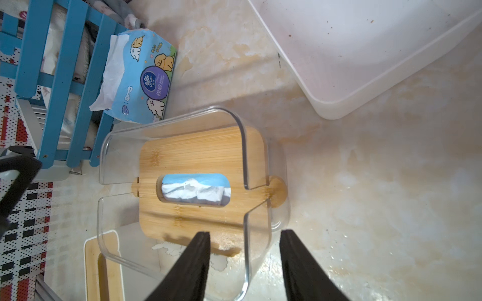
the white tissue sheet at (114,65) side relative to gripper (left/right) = Left.
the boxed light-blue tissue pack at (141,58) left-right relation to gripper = Left.
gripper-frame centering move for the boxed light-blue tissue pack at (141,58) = Left: 15.9 centimeters, up: 8.8 centimeters.
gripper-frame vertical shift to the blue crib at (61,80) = Up: 5.4 centimeters.
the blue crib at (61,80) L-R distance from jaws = Left: 32.3 centimeters.
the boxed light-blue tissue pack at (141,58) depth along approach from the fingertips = 22.5 centimeters.
